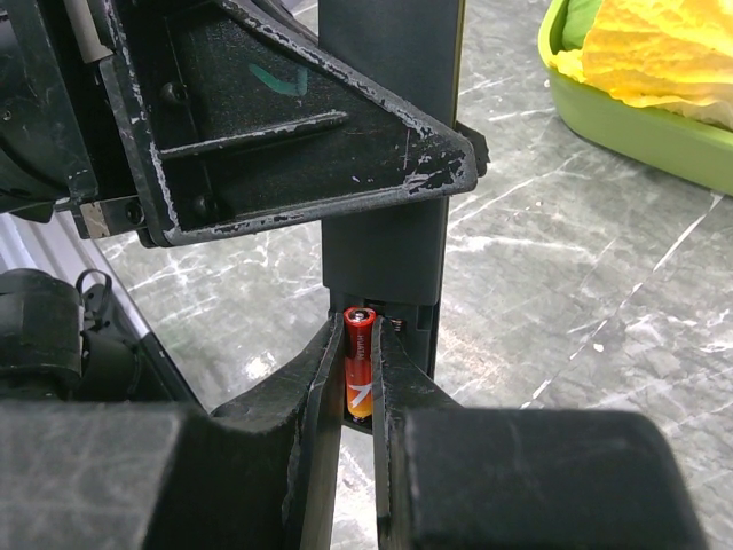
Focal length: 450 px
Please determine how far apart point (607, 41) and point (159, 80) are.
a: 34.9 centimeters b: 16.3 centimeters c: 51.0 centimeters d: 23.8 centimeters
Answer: d
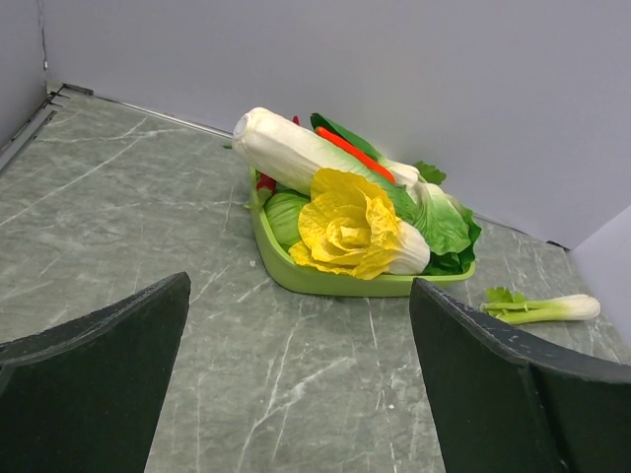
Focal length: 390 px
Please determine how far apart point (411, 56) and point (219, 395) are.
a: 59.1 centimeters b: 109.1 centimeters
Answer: a
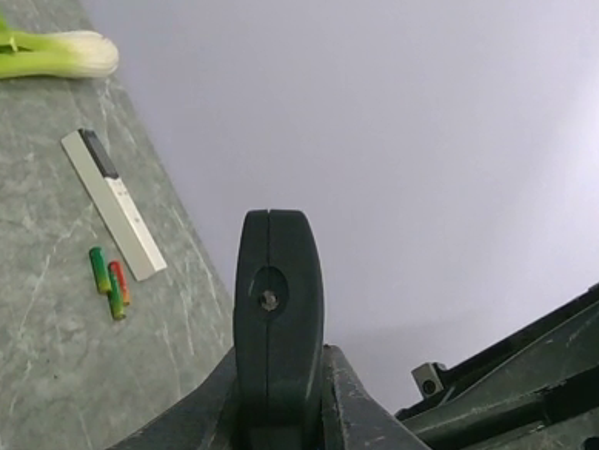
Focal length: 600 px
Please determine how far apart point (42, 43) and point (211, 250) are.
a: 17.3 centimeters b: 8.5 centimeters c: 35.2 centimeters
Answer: c
